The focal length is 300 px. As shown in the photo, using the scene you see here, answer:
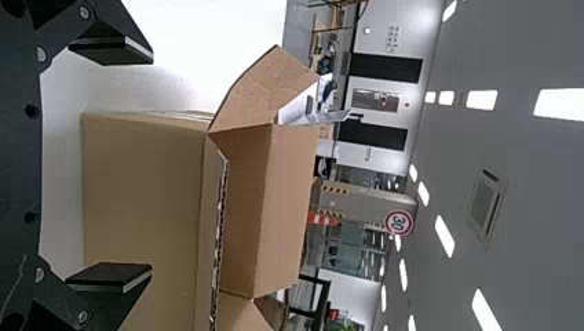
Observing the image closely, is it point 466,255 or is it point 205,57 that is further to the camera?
point 466,255

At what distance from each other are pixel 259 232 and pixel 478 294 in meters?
4.301

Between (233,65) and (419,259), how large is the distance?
7.339m

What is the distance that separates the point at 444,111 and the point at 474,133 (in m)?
2.410

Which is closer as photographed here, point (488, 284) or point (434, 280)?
point (488, 284)

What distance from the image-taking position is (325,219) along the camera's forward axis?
5084 millimetres

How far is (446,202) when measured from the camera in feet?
18.317

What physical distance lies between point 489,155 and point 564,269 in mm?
2046

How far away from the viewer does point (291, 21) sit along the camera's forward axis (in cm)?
341.1

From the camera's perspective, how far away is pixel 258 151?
1.043 ft

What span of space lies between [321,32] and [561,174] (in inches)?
137.80

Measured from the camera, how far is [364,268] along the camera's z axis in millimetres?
11662

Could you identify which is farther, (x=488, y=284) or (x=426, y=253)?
(x=426, y=253)

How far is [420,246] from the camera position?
270.50 inches

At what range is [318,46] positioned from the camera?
4837 millimetres

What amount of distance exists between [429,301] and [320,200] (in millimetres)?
3894

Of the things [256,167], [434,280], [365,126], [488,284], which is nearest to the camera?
[256,167]

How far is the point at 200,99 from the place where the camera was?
0.402m

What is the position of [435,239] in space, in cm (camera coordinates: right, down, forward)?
(281.0, 146.7, 580.7)

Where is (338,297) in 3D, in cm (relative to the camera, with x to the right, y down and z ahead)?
(175.5, 509.7, 1139.3)

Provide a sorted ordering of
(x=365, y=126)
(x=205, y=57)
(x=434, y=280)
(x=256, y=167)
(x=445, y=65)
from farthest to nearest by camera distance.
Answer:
(x=365, y=126), (x=445, y=65), (x=434, y=280), (x=205, y=57), (x=256, y=167)

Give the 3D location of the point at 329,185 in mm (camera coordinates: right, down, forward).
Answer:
(1098, 618, 8752)

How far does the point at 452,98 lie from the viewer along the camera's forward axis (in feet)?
21.324
